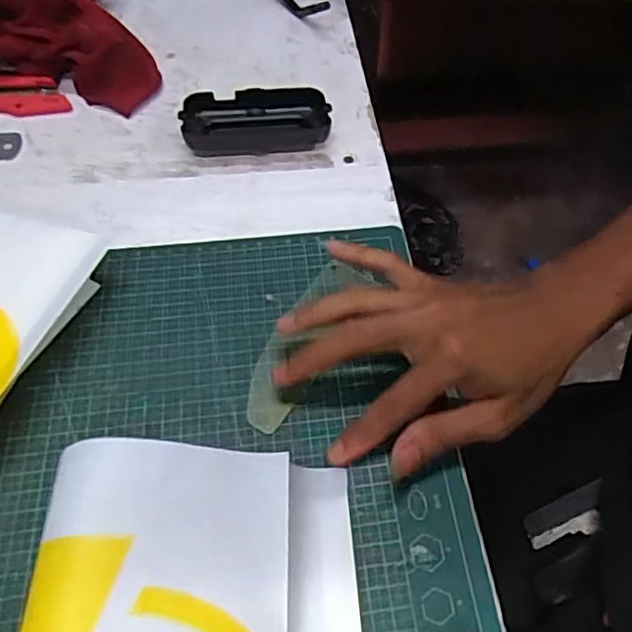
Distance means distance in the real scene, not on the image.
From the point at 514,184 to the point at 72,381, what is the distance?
4.457ft

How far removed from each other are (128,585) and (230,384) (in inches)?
5.36

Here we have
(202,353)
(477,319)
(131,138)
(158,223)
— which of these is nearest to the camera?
(477,319)

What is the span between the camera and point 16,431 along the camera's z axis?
361mm

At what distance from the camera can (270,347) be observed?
38.7cm

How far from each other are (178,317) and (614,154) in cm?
145.9

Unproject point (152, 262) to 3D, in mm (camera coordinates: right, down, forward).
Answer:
(-110, -37, 429)

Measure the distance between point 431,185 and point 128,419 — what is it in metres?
1.303

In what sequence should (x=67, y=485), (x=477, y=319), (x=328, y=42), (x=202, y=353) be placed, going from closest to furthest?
(x=67, y=485)
(x=477, y=319)
(x=202, y=353)
(x=328, y=42)

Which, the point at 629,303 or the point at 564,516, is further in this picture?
the point at 564,516

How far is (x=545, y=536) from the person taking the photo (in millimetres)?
421

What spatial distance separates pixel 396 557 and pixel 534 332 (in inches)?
5.44

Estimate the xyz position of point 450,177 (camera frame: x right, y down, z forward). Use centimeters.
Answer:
(34.1, -35.0, 152.7)

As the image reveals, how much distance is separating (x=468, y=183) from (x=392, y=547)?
52.49 inches

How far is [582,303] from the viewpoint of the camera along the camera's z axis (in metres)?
0.341

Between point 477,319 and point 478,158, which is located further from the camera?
point 478,158

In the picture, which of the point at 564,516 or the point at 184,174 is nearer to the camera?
the point at 564,516

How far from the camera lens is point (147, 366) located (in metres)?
0.381

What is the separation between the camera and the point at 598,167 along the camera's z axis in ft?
5.000

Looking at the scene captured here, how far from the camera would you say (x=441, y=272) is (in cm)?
136.5

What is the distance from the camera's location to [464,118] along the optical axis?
1.172 metres

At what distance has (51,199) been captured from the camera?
0.463m

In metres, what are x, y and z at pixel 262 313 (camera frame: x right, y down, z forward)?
(-0.033, -0.002, 0.401)
